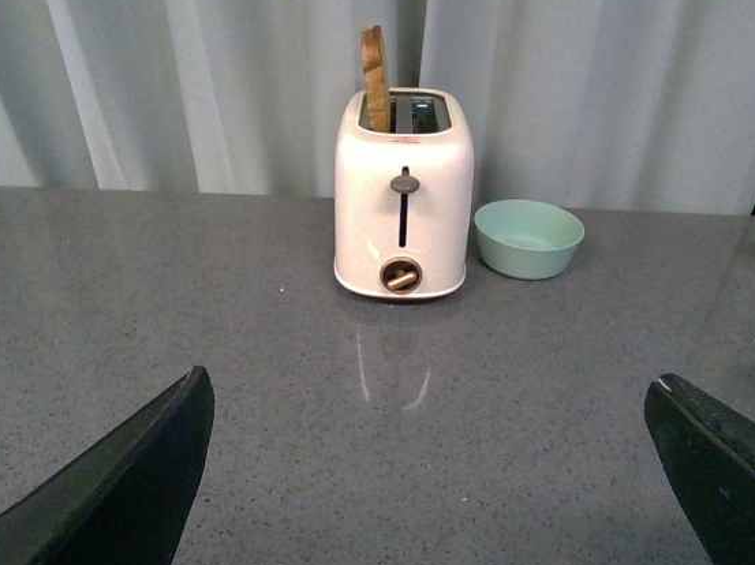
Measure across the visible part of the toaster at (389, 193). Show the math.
True span ~ 12.2 cm
Edges: (335, 193), (470, 193)
Span in the image = 470 - 335 = 135 px
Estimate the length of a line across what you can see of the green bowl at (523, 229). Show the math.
True span ~ 11.6 cm
Edges: (478, 239), (582, 239)
Span in the image = 582 - 478 = 104 px
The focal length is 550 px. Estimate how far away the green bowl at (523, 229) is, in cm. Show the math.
Depth = focal length * true span / span in the image = 550 * 11.6 / 104 = 61.3 cm
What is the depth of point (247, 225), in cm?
69.8
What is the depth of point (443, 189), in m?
0.472
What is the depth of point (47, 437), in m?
0.397
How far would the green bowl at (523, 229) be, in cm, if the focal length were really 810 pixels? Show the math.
Depth = focal length * true span / span in the image = 810 * 11.6 / 104 = 90.3 cm
